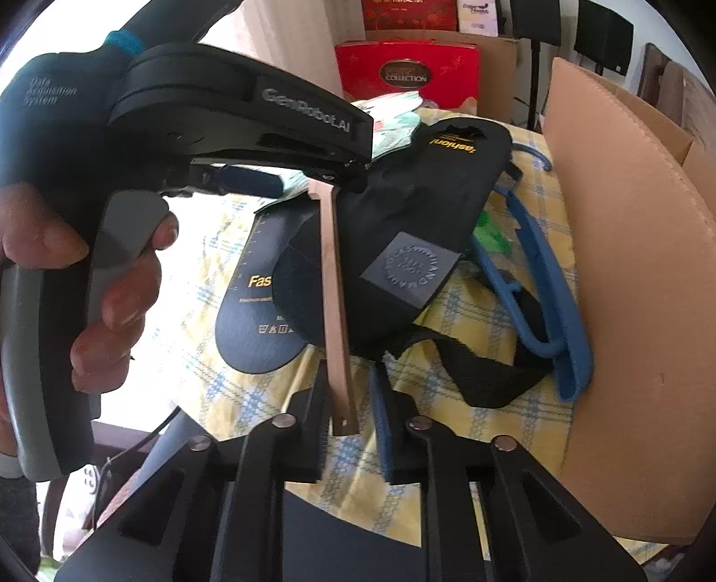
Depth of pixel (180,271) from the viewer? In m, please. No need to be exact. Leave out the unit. 0.21
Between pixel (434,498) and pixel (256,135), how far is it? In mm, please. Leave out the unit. 104
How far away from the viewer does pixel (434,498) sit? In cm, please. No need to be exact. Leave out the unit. 5
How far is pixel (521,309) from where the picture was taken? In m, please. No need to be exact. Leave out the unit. 0.13
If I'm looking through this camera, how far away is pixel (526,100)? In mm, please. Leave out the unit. 620
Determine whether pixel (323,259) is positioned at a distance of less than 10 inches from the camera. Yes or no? yes
